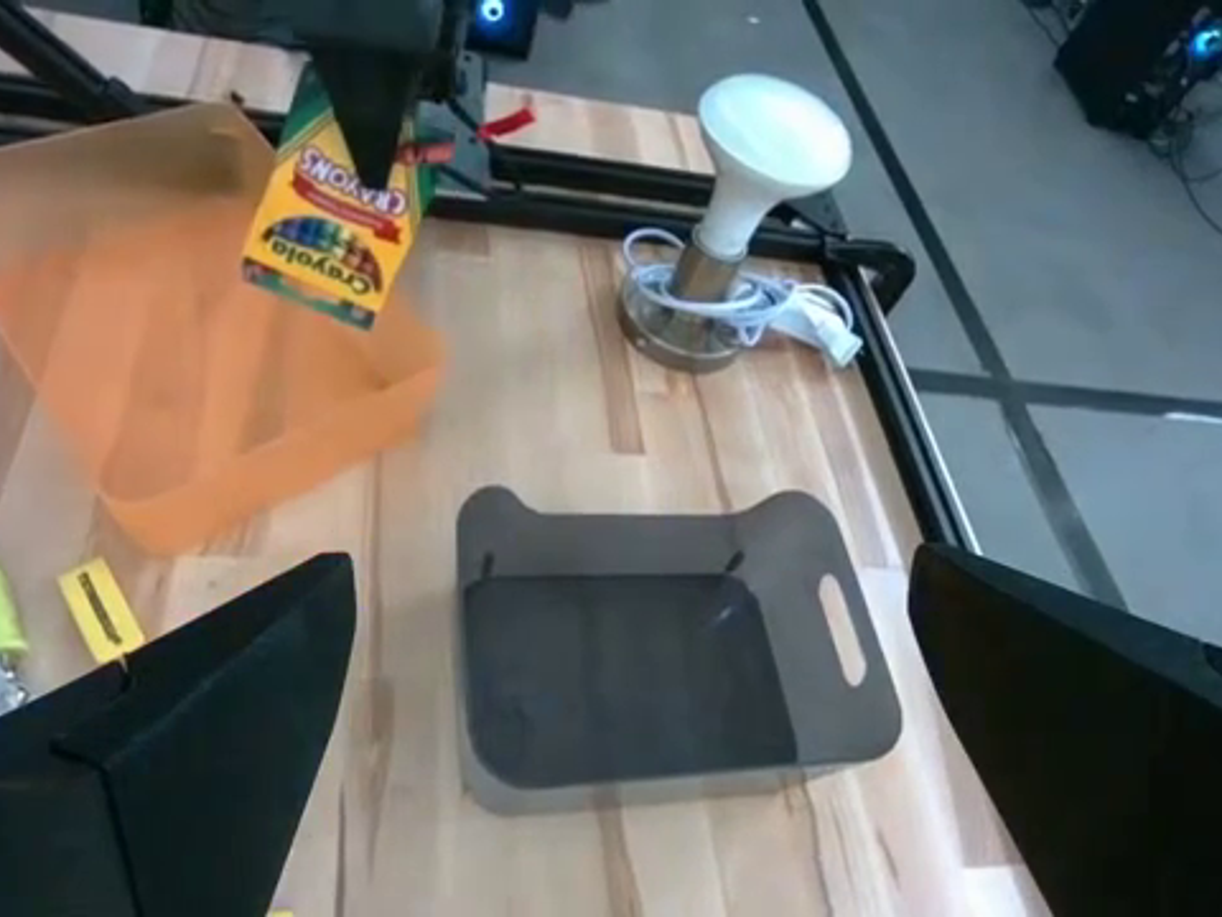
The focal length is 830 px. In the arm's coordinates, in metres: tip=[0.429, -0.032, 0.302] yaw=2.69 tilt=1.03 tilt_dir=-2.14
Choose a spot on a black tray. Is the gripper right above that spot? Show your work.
Black tray: pixel (653, 648)
Where the gripper would land: below the picture
Error right in the picture ≈ 0.092 m
Error up in the picture ≈ 0.142 m
Picture right, in the arm's axes = (cos(yaw), sin(yaw)) = (cos(2.69), sin(2.69)) = (-0.900, 0.436)
Picture up, in the arm's axes = (-sin(yaw), cos(yaw)) = (-0.436, -0.900)
Move = error right * picture right + error up * picture up = 0.092 * (-0.900, 0.436) + 0.142 * (-0.436, -0.900) = (-0.145, -0.088) m
New position = tip + move = (0.429, -0.032) + (-0.145, -0.088) = (0.284, -0.120) m
Distance to move = sqrt((-0.145)^2 + (-0.088)^2) = 0.170 m
Lined up (within 0.02 m)? 0.170 >= 0.02, so no
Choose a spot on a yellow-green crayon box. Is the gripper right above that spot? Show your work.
Yellow-green crayon box: pixel (329, 217)
Where the gripper would land: below the picture
Error right in the picture ≈ -0.096 m
Error up in the picture ≈ 0.274 m
Picture right, in the arm's axes = (cos(yaw), sin(yaw)) = (cos(2.69), sin(2.69)) = (-0.900, 0.436)
Picture up, in the arm's axes = (-sin(yaw), cos(yaw)) = (-0.436, -0.900)
Move = error right * picture right + error up * picture up = -0.096 * (-0.900, 0.436) + 0.274 * (-0.436, -0.900) = (-0.033, -0.288) m
New position = tip + move = (0.429, -0.032) + (-0.033, -0.288) = (0.396, -0.320) m
Distance to move = sqrt((-0.033)^2 + (-0.288)^2) = 0.290 m
Lined up (within 0.02 m)? 0.290 >= 0.02, so no
